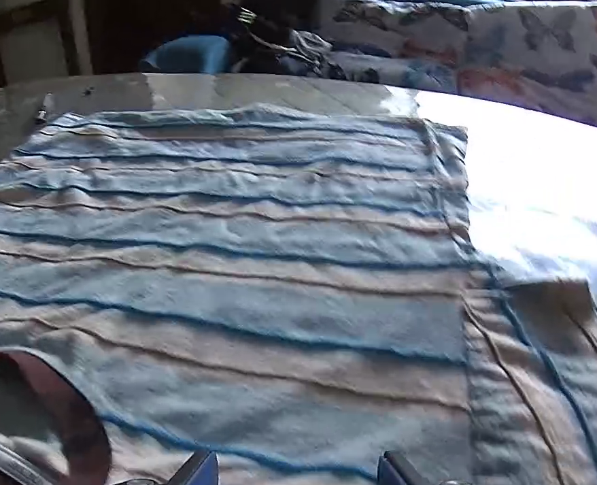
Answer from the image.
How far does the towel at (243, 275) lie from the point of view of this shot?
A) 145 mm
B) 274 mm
B
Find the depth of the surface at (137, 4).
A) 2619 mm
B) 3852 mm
A
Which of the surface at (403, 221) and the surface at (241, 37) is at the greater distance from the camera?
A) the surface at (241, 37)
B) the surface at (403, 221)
A
